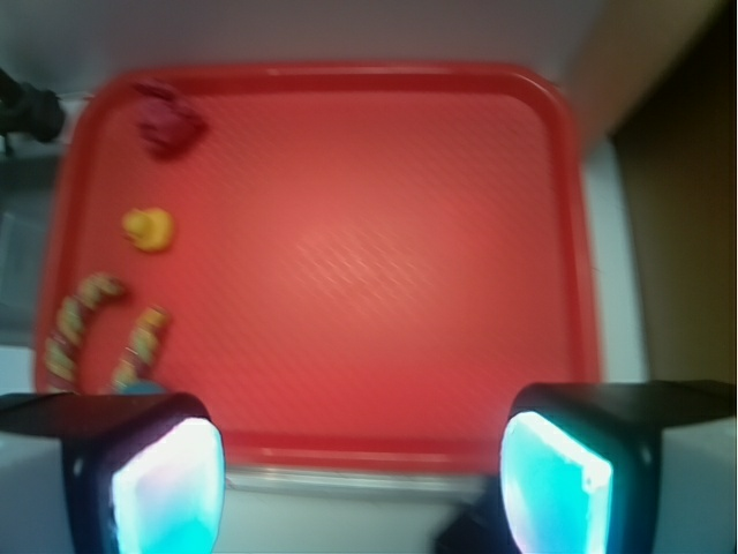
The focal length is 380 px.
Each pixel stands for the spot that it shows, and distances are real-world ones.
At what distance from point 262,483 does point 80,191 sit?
279mm

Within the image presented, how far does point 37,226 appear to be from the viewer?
0.318 meters

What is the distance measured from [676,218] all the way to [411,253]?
0.184m

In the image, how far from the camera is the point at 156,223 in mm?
286

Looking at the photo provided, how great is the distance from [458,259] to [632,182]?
15.2 cm

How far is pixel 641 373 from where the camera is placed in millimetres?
268

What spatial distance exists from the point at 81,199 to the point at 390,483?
1.097 feet

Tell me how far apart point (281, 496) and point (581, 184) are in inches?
12.57

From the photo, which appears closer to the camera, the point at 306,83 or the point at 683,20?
the point at 683,20

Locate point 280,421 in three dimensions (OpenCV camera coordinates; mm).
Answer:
(-50, 100, 272)

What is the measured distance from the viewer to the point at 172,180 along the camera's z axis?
309mm

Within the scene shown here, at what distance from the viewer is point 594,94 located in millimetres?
267

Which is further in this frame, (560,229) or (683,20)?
(560,229)

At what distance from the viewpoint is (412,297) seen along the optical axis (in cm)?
28.1

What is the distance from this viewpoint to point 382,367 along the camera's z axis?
27.4 cm

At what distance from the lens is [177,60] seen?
314 mm

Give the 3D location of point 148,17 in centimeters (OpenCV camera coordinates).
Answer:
(-15.9, -20.7, 27.8)

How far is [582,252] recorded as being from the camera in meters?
0.271

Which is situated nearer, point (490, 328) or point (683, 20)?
point (683, 20)

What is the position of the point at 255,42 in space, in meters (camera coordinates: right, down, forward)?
(-0.077, -0.194, 0.297)

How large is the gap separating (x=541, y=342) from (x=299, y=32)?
0.979 ft
